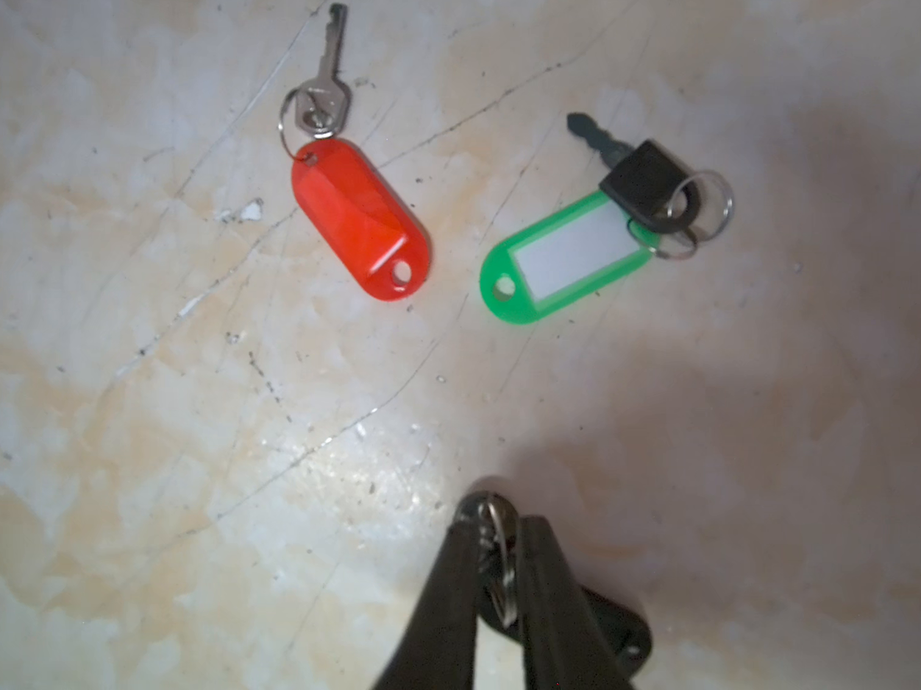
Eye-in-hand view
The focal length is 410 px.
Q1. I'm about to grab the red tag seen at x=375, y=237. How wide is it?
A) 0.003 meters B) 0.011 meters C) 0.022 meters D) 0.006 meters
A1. C

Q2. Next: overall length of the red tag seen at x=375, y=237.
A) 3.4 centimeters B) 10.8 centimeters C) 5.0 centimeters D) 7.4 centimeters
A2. C

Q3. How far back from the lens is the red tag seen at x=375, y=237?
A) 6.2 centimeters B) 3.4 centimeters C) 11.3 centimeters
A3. C

